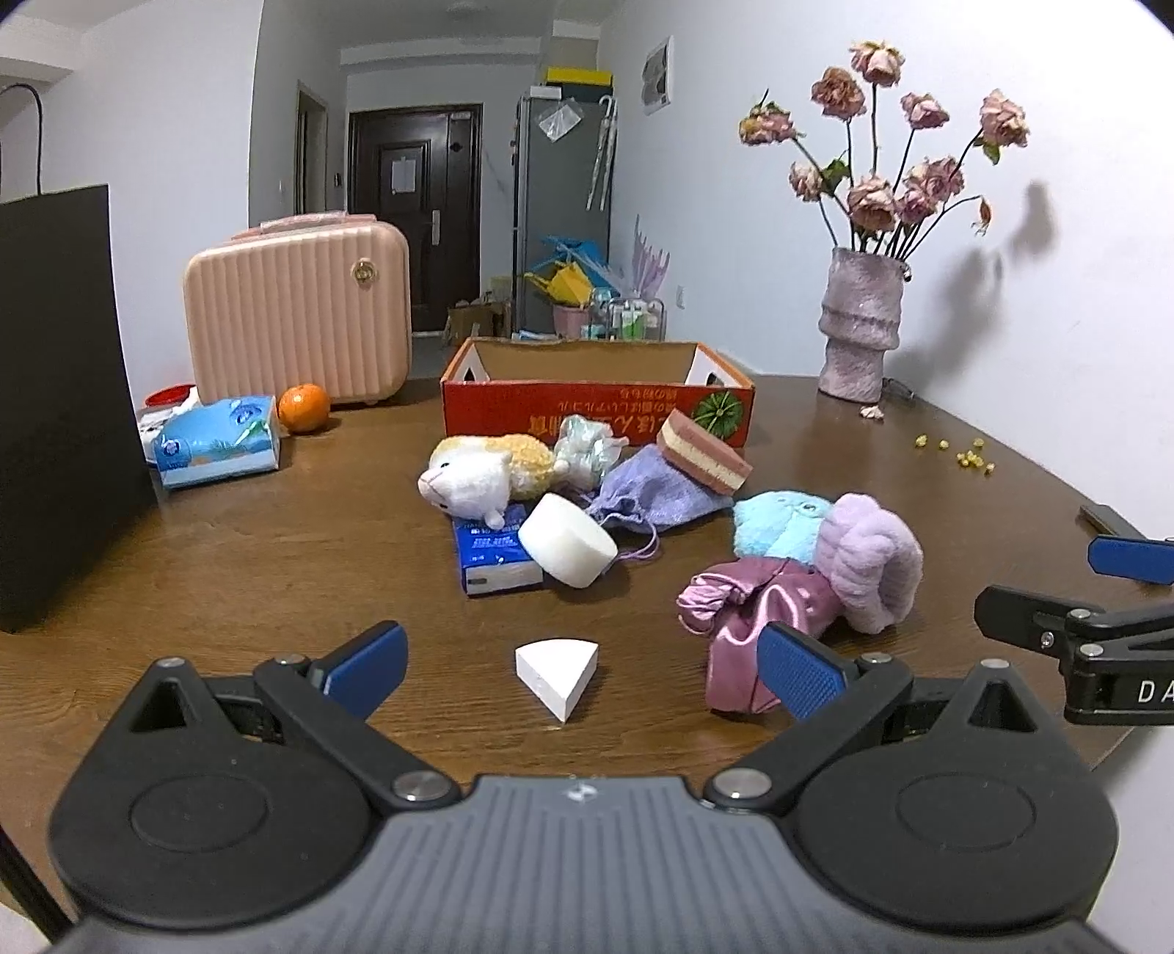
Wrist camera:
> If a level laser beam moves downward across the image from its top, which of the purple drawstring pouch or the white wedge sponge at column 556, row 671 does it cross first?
the purple drawstring pouch
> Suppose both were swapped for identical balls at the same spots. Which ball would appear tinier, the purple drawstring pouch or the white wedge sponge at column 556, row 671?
the purple drawstring pouch
